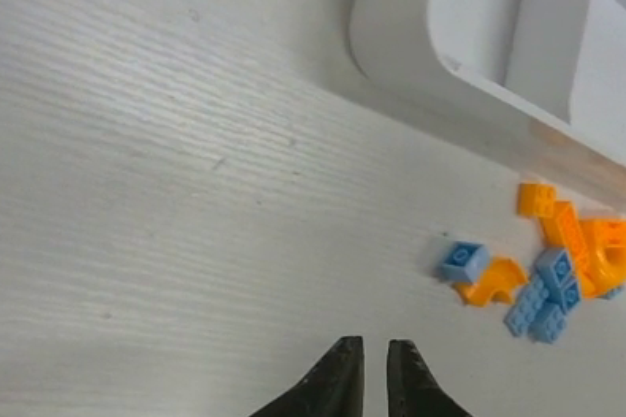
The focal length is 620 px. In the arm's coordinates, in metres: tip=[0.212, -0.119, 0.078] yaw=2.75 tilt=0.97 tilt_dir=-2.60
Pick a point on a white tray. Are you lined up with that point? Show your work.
White tray: pixel (550, 26)
Spot straight below the gripper: (232, 301)
Gap right in the picture: about 0.143 m
Gap up in the picture: about 0.106 m
Picture right, in the arm's axes = (cos(yaw), sin(yaw)) = (cos(2.75), sin(2.75)) = (-0.924, 0.382)
Picture up, in the arm's axes = (-sin(yaw), cos(yaw)) = (-0.382, -0.924)
Move = gap right * picture right + gap up * picture up = 0.143 * (-0.924, 0.382) + 0.106 * (-0.382, -0.924) = (-0.173, -0.043) m
Goal = tip + move = (0.212, -0.119) + (-0.173, -0.043) = (0.039, -0.162) m
Distance to move = sqrt((-0.173)^2 + (-0.043)^2) = 0.178 m
Lined up (within 0.02 m)? 0.178 >= 0.02, so no
